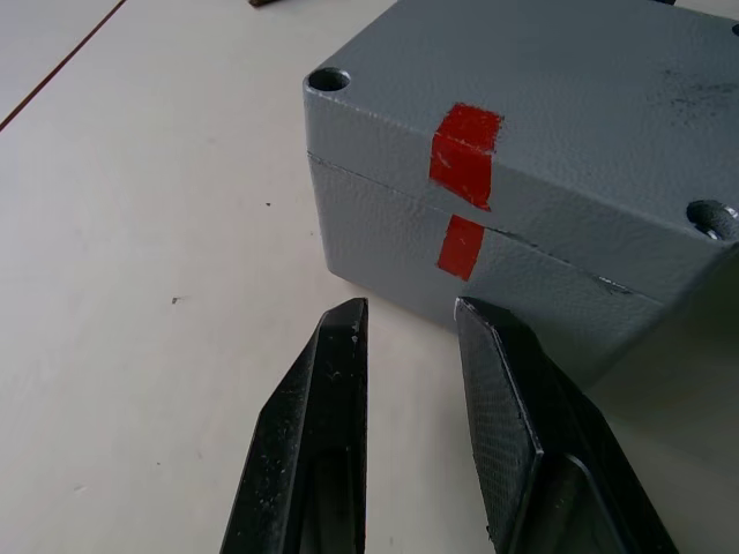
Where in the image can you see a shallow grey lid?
(555, 127)

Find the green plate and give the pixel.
no green plate in view

